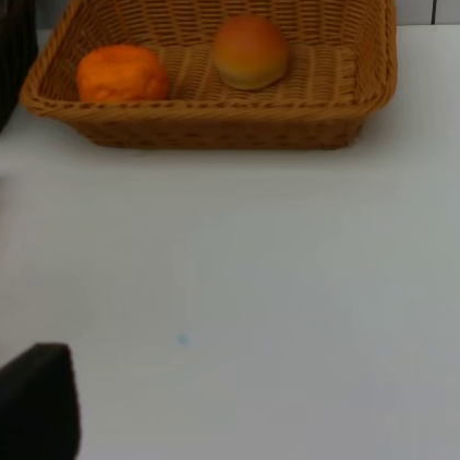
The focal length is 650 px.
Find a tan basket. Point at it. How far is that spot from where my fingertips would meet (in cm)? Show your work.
Where the fingertips would meet: at (330, 372), depth ≈ 12.0 cm
Tan basket: at (336, 21), depth ≈ 61.9 cm
Ahead = object depth - fingertip depth = 61.9 - 12.0 = 49.9 cm
Right of the fingertips ≈ 2.5 cm
Down from the fingertips ≈ -20.2 cm
Straight-line distance = sqrt(ahead^2 + right^2 + down^2) = sqrt(49.9^2 + 2.5^2 + (-20.2)^2) = 53.9 cm
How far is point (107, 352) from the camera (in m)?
0.426
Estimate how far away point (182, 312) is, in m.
0.443
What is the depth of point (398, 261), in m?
0.460
